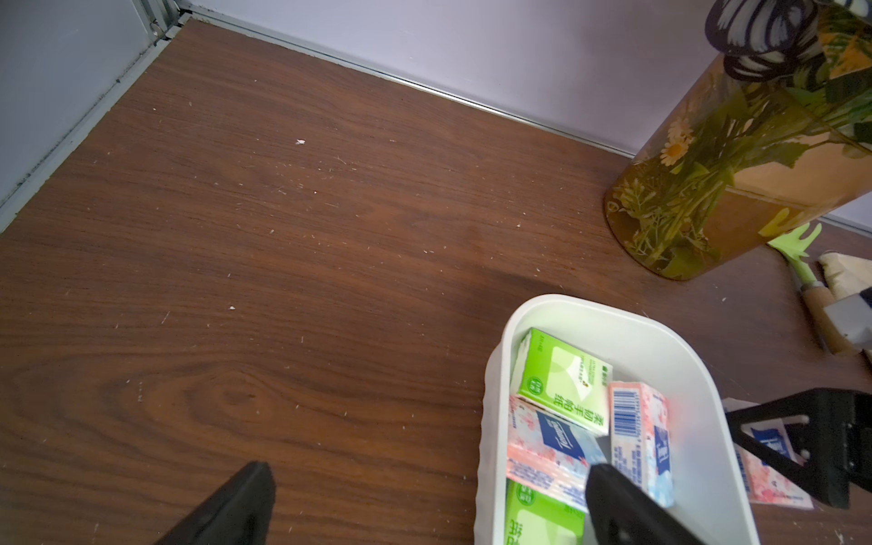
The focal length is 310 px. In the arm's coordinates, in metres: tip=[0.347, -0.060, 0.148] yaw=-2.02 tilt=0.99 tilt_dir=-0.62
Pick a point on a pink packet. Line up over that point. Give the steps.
Pink packet: at (547, 443)
Spot straight below the gripper: (388, 473)
Gap right in the image ≈ 0.094 m
Gap up in the image ≈ 0.014 m
Image right, in the arm's axes = (cos(yaw), sin(yaw)) = (cos(-2.02), sin(-2.02)) = (-0.434, -0.901)
Image up, in the arm's axes = (-sin(yaw), cos(yaw)) = (0.901, -0.434)
Move = gap right * image right + gap up * image up = 0.094 * (-0.434, -0.901) + 0.014 * (0.901, -0.434) = (-0.028, -0.091) m
New position = tip + move = (0.347, -0.060) + (-0.028, -0.091) = (0.319, -0.151) m
Length of the move = sqrt((-0.028)^2 + (-0.091)^2) = 0.095 m
Already lined up (within 0.02 m)? 0.095 >= 0.02, so no
